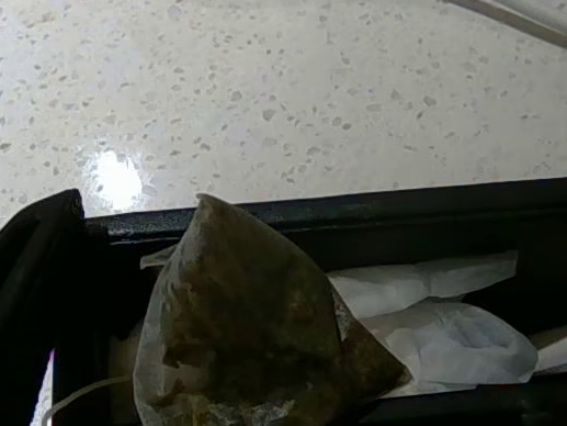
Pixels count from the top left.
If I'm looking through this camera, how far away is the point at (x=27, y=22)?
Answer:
About 28.0 centimetres
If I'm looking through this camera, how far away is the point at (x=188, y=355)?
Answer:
About 10.7 centimetres
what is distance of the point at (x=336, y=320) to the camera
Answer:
About 11.6 centimetres
